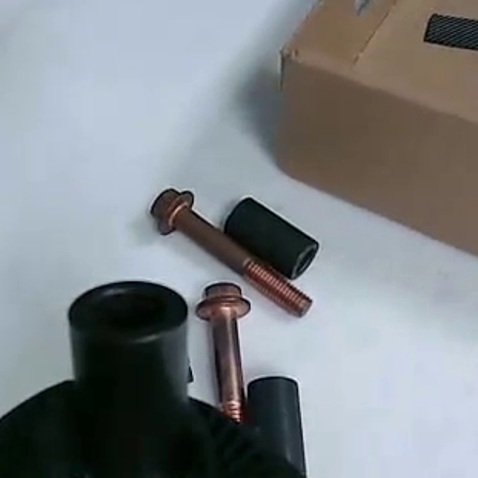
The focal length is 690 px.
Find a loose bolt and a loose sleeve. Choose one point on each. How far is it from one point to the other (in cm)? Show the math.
Loose bolt: at (226, 251), depth ~ 27.5 cm
Loose sleeve: at (272, 239), depth ~ 26.8 cm
Difference in the image plane ~ 1.8 cm
Depth difference = 27.5 - 26.8 = 0.7 cm
Distance = sqrt(difference in the image plane**2 + depth difference**2) = sqrt(1.8**2 + 0.7**2) = 1.9 cm
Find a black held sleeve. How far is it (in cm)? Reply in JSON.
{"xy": [129, 368], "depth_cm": 11.1}
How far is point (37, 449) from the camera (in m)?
0.115
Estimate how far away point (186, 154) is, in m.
0.308
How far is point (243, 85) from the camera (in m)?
0.322
